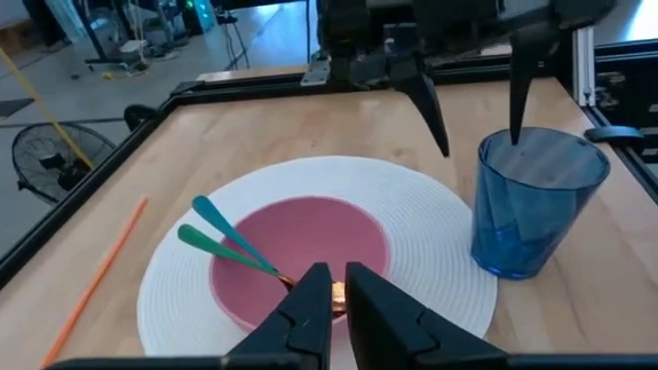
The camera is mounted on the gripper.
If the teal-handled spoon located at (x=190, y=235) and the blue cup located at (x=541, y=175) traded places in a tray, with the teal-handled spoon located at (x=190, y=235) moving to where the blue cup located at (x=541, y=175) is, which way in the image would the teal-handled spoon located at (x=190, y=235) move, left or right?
right

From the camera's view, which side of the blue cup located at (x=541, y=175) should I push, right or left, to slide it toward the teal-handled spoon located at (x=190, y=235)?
right

